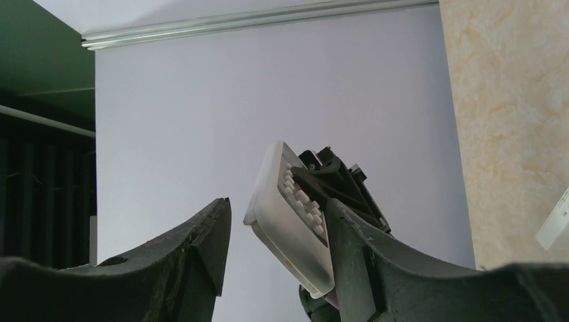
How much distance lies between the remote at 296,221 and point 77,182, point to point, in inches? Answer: Somewhere around 100.2 in.
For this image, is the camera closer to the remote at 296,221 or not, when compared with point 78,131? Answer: Yep
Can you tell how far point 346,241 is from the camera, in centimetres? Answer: Roughly 10.2 cm from the viewpoint.
